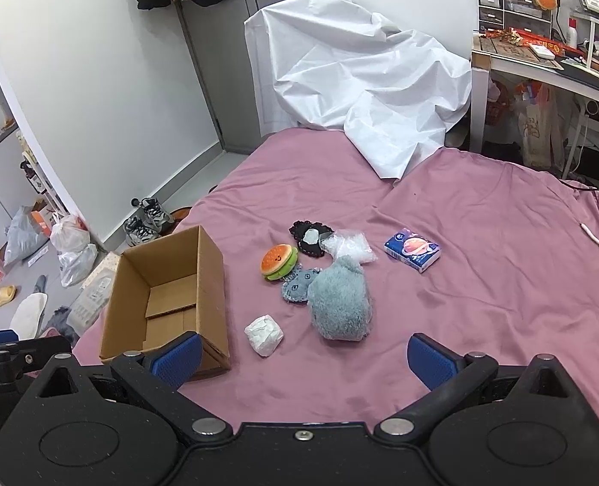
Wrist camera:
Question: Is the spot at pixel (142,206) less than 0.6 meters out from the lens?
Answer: No.

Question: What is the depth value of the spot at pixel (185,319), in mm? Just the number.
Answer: 466

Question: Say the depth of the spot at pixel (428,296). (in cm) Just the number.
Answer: 38.4

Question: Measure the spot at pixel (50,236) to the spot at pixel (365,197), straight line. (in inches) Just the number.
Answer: 55.5

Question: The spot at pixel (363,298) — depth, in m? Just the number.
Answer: 0.352

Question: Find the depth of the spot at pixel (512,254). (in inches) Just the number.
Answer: 16.3

